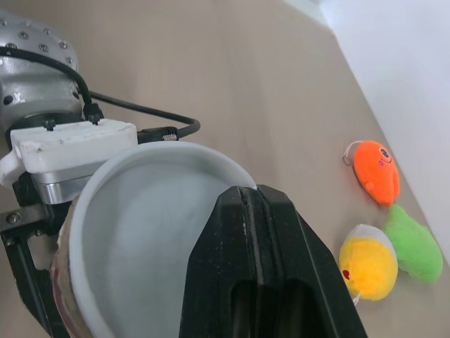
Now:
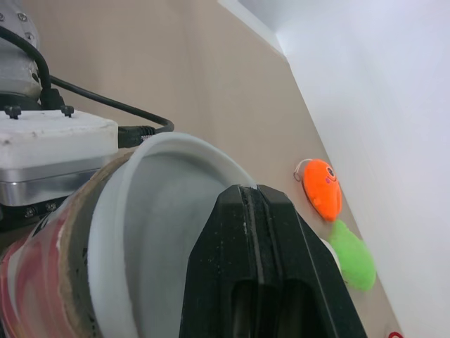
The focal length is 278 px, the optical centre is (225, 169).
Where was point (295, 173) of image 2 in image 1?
[345, 157]
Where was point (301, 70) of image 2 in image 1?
[350, 43]
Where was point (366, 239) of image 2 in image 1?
[432, 225]
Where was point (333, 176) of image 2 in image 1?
[388, 157]
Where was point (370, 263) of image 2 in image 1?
[434, 252]
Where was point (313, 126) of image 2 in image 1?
[366, 103]
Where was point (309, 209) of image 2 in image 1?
[360, 194]
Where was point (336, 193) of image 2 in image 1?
[392, 177]
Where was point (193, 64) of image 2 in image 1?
[229, 53]
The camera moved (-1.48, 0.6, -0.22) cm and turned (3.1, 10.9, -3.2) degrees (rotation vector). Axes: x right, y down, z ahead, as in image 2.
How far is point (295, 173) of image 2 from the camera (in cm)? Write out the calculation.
In image 1: (345, 157)
Lens distortion: small
Corrected for the turn = (345, 157) rotated by (-3.1, -10.9, 3.2) degrees = (286, 177)
Disparity in x = 286 - 295 = -9 px, too small to triangulate
Depth ≈ 46.5 cm
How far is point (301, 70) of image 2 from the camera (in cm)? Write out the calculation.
In image 1: (350, 43)
Lens distortion: small
Corrected for the turn = (350, 43) rotated by (-3.1, -10.9, 3.2) degrees = (295, 73)
Disparity in x = 295 - 301 = -6 px, too small to triangulate
Depth ≈ 72.3 cm
